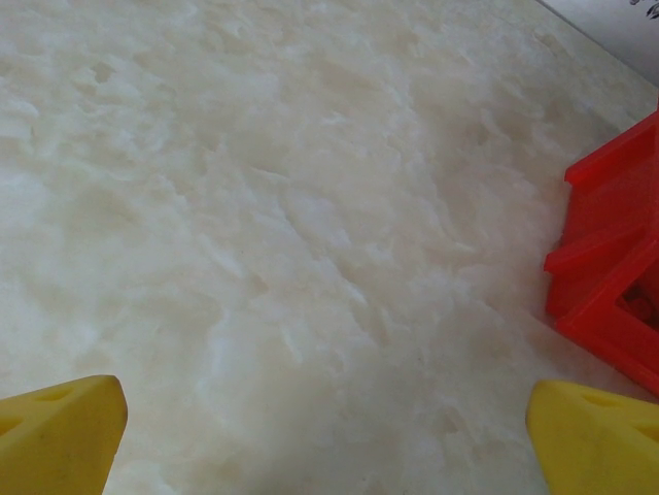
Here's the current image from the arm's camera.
Pixel (633,447) lies at roughly 6.4 cm from the camera.
From pixel (633,447) to pixel (579,29) it is 52.7 cm.
Pixel (444,108) sits 30.6 cm from the camera.
